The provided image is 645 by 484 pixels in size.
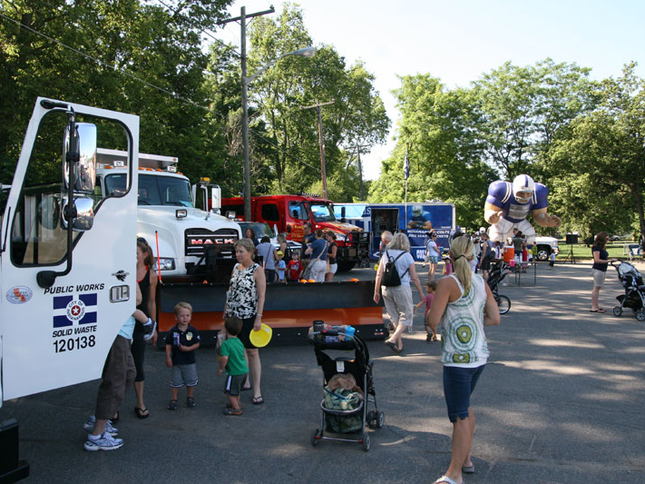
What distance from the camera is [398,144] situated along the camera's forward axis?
43.7 m

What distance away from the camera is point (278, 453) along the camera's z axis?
4817 mm

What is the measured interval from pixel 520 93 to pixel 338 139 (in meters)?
16.1

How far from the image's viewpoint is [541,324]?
1104 cm

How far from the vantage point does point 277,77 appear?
4696 centimetres

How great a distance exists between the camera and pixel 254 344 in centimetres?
593

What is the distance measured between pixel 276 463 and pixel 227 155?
26044mm

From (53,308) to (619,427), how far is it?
5.26 metres

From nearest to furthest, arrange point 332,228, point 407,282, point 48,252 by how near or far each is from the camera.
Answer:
point 48,252 → point 407,282 → point 332,228

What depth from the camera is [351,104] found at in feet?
167

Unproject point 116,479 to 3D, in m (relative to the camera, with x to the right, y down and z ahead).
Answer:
(-1.61, 1.85, 4.29)

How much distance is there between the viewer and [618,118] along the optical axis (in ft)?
118

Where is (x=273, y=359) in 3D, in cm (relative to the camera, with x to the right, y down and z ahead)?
(-71, 170, 806)

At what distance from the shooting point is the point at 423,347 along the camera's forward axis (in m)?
8.98

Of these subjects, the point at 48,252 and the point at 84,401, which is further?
the point at 84,401

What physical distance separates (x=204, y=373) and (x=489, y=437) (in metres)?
3.75

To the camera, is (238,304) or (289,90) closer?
(238,304)

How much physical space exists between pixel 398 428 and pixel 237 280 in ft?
7.39

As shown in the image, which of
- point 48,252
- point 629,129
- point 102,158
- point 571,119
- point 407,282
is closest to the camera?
point 48,252

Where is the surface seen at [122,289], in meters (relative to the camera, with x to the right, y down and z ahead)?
(-1.63, 0.38, 4.48)

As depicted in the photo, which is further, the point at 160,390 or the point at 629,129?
the point at 629,129

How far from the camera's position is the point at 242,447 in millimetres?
4946

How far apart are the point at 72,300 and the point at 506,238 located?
21.2 metres
